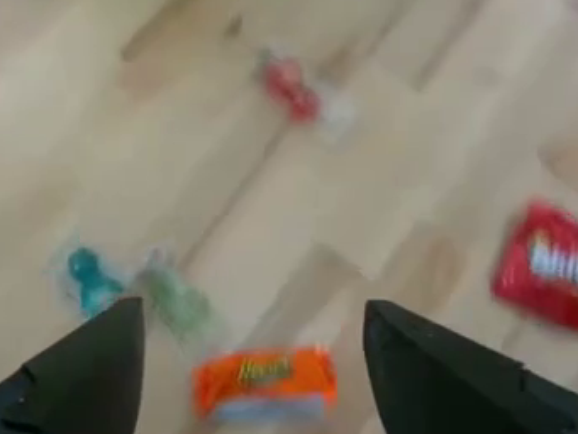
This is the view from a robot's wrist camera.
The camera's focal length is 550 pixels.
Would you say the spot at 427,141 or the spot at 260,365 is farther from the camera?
The spot at 427,141 is the more distant one.

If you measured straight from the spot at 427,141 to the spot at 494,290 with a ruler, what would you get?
Just about 104 mm.

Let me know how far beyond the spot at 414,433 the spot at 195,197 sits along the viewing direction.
The spot at 195,197 is farther by 245 mm.

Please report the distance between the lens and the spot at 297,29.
382 mm, roughly.

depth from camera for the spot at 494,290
About 364 mm from the camera.

